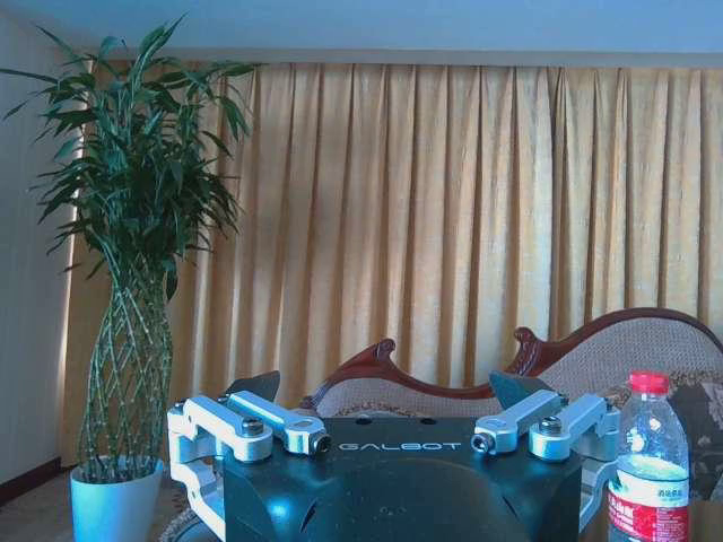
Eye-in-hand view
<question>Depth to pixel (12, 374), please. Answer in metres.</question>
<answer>2.136 m</answer>
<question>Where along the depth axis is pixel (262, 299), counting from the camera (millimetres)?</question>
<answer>2429 mm</answer>
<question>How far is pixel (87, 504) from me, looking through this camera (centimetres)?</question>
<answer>160.4 cm</answer>
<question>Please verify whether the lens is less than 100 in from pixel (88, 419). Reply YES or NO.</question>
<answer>YES</answer>
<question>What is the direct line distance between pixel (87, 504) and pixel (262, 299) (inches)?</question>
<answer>46.3 in</answer>
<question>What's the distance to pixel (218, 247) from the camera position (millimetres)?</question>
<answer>2451 mm</answer>
